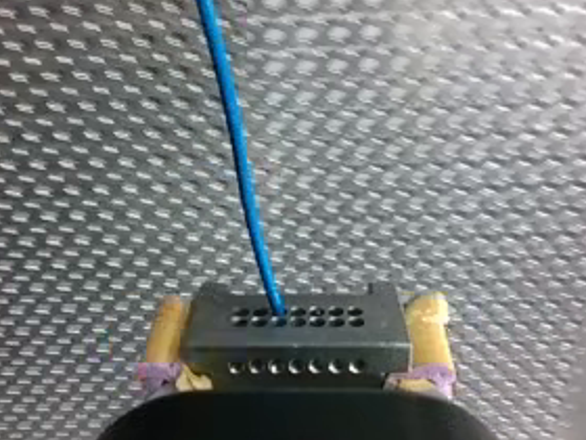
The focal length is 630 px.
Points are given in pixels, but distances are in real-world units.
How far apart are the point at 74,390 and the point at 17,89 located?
254 mm

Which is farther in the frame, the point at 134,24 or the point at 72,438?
the point at 72,438

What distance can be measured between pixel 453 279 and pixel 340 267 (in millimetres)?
87

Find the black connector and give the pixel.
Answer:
(296, 336)

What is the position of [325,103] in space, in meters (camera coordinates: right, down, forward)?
(0.021, -0.076, 0.415)

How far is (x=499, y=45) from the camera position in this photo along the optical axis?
0.399 meters

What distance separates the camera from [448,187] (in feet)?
1.454

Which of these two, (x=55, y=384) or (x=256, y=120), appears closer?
(x=256, y=120)

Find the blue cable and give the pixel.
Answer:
[235, 139]

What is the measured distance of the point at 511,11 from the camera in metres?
0.390

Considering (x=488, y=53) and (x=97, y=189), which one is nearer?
(x=488, y=53)

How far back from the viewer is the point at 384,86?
0.410 m

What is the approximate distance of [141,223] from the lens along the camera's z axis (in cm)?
45.4

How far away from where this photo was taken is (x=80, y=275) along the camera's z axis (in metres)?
0.474

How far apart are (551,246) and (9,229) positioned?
395 millimetres

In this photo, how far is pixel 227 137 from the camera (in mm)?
424

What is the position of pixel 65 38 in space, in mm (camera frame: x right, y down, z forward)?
(-141, -112, 395)

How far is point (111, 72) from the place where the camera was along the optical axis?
405 mm

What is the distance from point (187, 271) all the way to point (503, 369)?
0.891 feet
